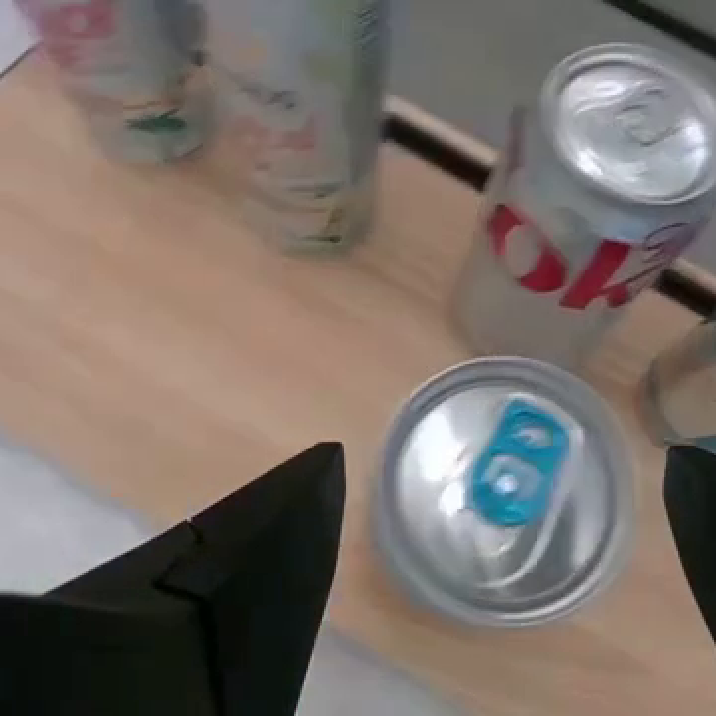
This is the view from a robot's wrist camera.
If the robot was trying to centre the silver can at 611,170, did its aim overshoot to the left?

Yes.

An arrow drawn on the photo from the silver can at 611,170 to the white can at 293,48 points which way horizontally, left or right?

Left.

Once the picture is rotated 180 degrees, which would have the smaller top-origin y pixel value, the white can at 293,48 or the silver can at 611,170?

The silver can.

